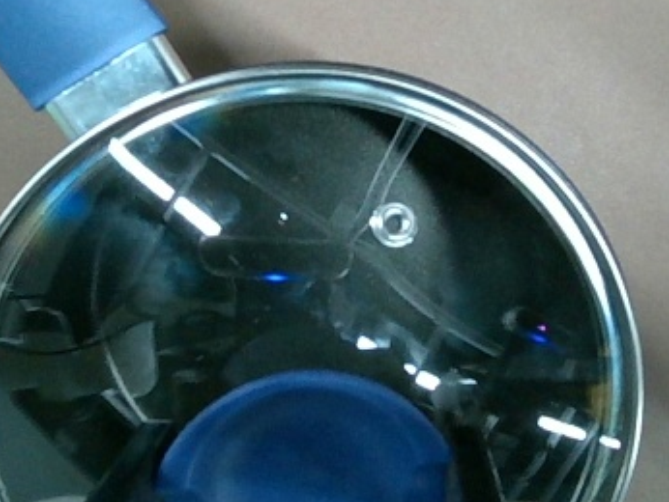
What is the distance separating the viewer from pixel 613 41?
0.253 meters

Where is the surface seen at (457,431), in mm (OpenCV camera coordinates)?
(25, 37, 156)

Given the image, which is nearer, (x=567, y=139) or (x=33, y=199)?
(x=33, y=199)

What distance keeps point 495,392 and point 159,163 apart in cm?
10.1

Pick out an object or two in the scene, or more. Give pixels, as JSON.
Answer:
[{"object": "glass lid", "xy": [292, 315]}]

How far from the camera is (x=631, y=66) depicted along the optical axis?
0.255m

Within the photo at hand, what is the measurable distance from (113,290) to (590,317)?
0.390 feet

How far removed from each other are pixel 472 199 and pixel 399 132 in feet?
0.083

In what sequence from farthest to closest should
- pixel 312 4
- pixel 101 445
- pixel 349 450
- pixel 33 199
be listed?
pixel 312 4 → pixel 101 445 → pixel 33 199 → pixel 349 450

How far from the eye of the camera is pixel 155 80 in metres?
0.181

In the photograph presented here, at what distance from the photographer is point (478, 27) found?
25.0cm

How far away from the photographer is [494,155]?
0.179 metres

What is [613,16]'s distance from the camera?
251 millimetres

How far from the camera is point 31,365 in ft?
0.622

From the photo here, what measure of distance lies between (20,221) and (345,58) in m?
0.122

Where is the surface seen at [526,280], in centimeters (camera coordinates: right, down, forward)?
(4.9, 0.7, 18.9)

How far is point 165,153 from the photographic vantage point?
0.181 meters

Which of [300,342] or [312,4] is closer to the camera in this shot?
[300,342]
